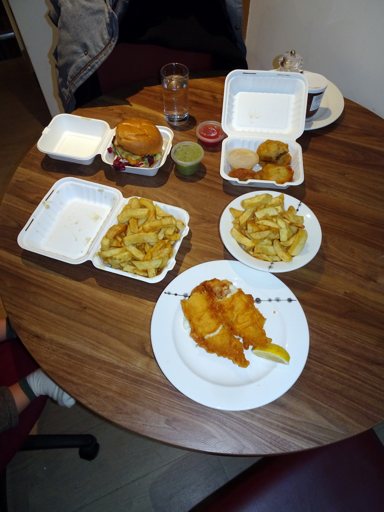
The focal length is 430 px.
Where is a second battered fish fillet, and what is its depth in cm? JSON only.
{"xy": [212, 326], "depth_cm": 70.5}
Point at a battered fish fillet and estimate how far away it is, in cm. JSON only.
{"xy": [224, 320], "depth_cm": 71.6}
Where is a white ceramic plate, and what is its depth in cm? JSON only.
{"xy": [222, 371], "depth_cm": 69.4}
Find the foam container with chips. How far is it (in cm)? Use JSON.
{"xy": [83, 225], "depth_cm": 85.6}
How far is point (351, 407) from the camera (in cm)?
66.7
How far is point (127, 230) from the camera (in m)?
0.790
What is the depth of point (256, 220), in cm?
78.6
